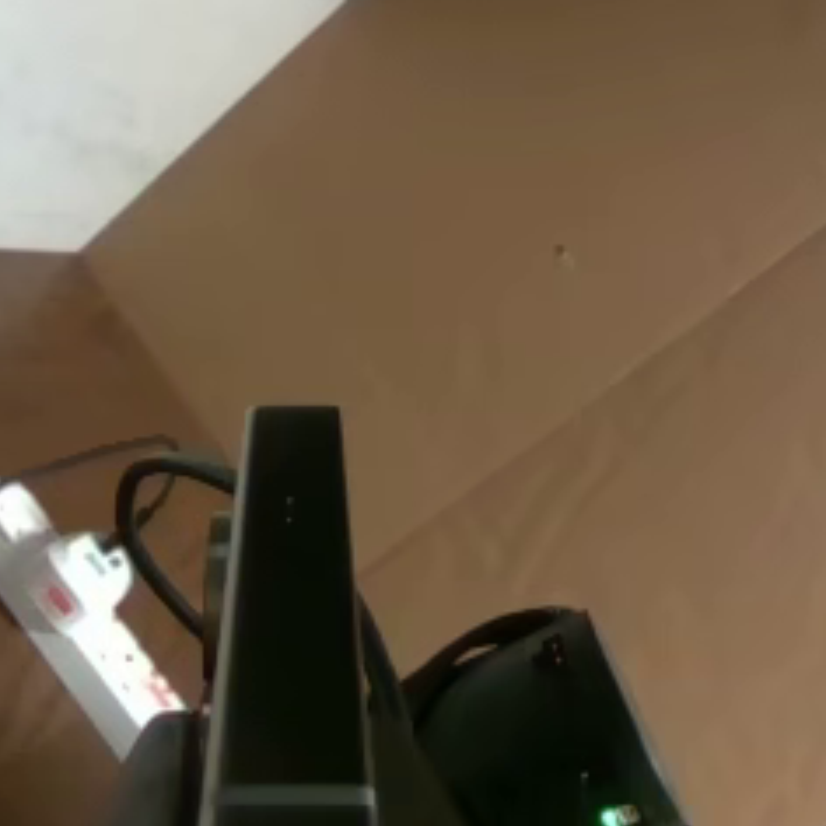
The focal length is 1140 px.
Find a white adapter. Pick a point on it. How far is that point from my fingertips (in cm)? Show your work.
Where the fingertips would meet: at (299, 774), depth ≈ 9.5 cm
White adapter: at (57, 579), depth ≈ 64.2 cm
Ahead = object depth − fingertip depth = 64.2 − 9.5 = 54.7 cm
Right of the fingertips ≈ -14.2 cm
Down from the fingertips ≈ 8.3 cm
Straight-line distance = √(ahead² + right² + down²) = √(54.7² + (-14.2)² + 8.3²) = 57.1 cm
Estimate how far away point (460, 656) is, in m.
0.308
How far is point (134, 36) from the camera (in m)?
0.823
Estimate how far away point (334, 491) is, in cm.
10.6
